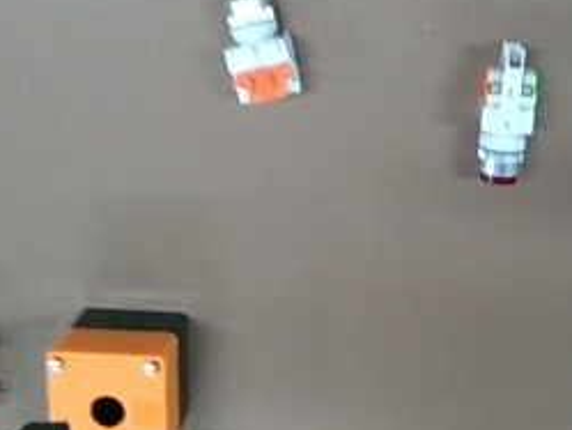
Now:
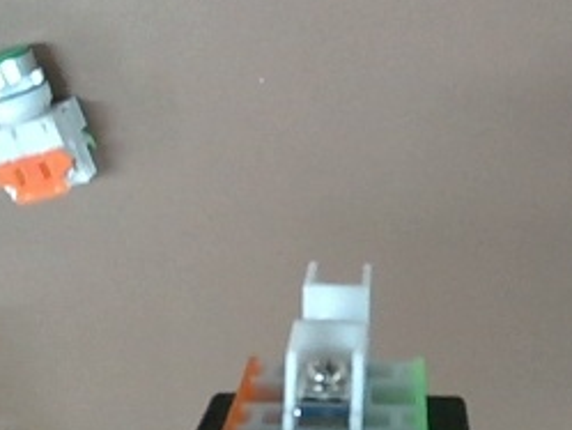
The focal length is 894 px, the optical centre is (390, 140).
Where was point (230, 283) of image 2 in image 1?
[386, 183]
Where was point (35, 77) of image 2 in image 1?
[269, 11]
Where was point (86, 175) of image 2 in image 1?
[297, 88]
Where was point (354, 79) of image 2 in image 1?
[494, 28]
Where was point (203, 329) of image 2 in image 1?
[360, 220]
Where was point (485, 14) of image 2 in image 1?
out of view
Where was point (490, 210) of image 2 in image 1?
out of view
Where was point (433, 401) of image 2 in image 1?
on the gripper
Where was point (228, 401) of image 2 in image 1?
on the gripper
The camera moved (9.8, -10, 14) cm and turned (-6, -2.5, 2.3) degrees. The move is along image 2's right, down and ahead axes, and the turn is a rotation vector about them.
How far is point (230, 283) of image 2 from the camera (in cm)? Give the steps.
Same point in image 1: (386, 183)
Lens distortion: small
With the camera's turn undone = (386, 183) rotated by (6, 2.5, -2.3) degrees = (425, 89)
Parallax in x = 425 − 230 = 195 px
Pixels from centre = 425 − 390 = 35 px
Depth = (focal length × move right − pixels from centre × move ahead) ÷ parallax = (894 × 9.8 − 35 × 14) ÷ 195 = (8761.2 − 490) ÷ 195 = 8271.2 ÷ 195 = 42.4 cm
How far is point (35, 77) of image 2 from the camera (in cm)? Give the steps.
Same point in image 1: (269, 11)
Lens distortion: small
With the camera's turn undone = (269, 11) rotated by (6, 2.5, -2.3) degrees = (299, -81)
Parallax in x = 299 − 35 = 264 px
Pixels from centre = 299 − 390 = -91 px
Depth = (focal length × move right − pixels from centre × move ahead) ÷ parallax = (894 × 9.8 − (-91) × 14) ÷ 264 = (8761.2 − (-1274)) ÷ 264 = 10035.2 ÷ 264 = 38.0 cm
